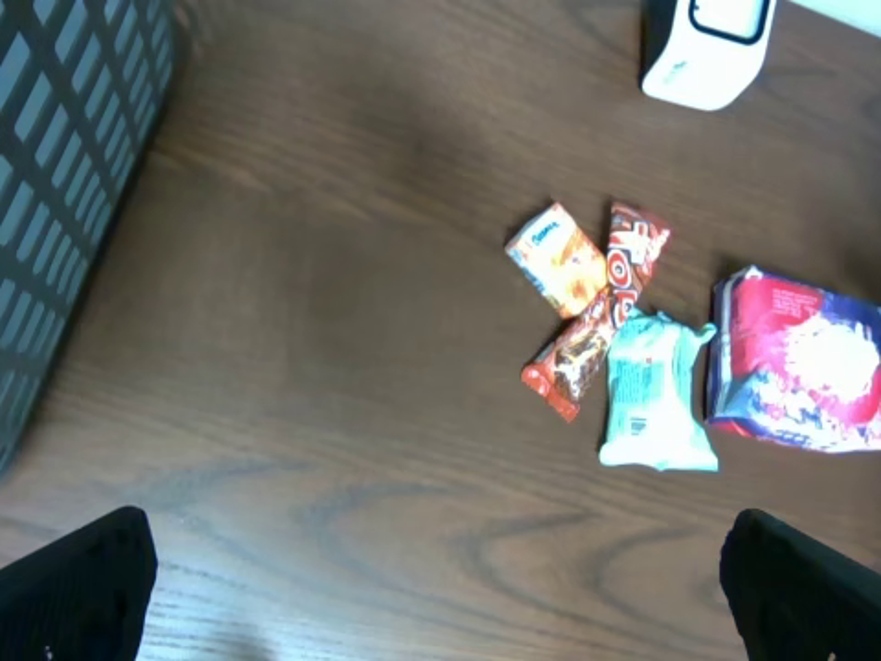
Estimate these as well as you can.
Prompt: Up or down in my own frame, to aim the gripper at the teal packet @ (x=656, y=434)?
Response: down

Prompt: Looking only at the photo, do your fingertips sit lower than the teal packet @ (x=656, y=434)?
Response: yes

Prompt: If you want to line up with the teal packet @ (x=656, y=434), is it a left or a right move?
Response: right

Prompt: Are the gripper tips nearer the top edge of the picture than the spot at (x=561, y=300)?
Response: no

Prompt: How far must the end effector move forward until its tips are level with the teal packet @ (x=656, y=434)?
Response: 11.2 in

